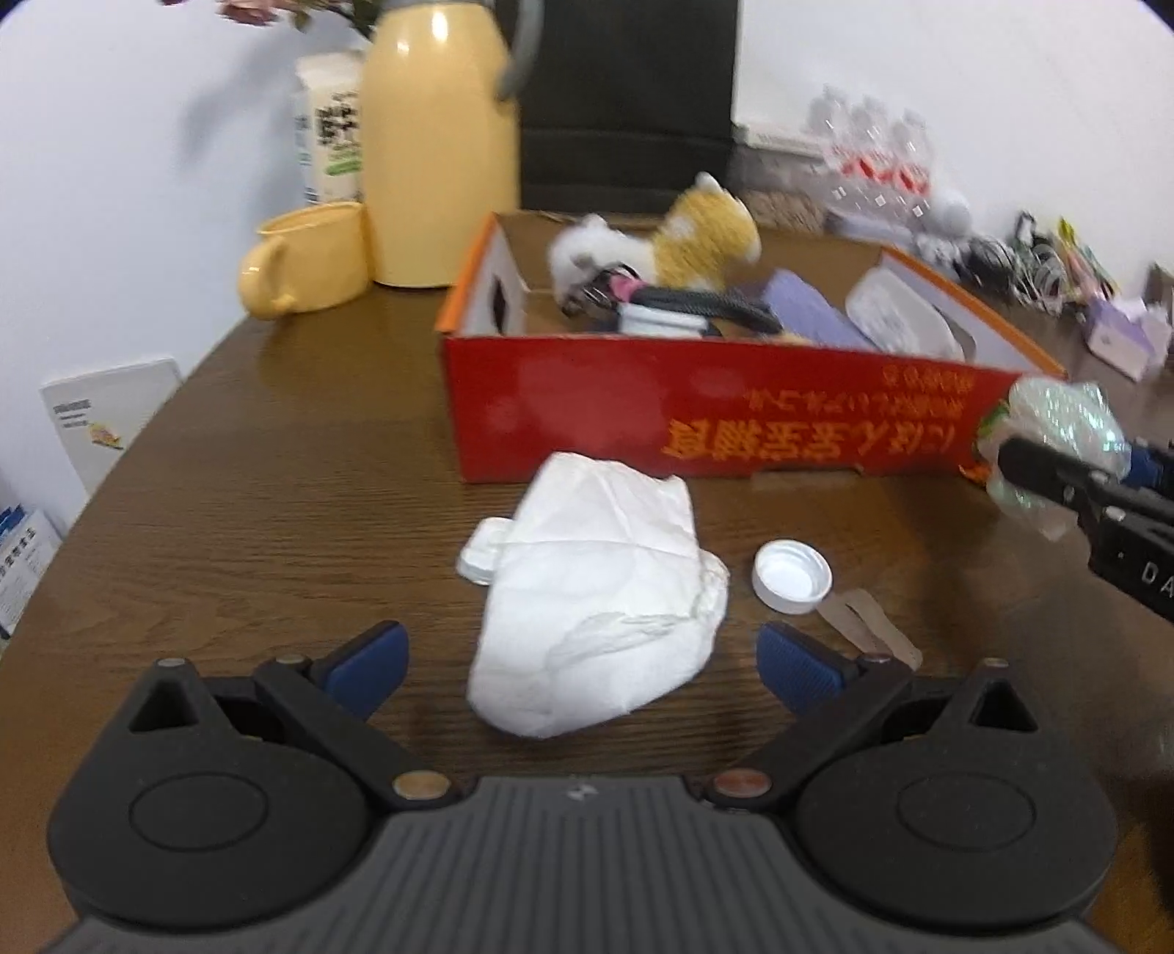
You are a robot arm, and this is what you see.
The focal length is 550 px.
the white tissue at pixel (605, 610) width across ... 7.4 cm.
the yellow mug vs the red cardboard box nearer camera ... The red cardboard box.
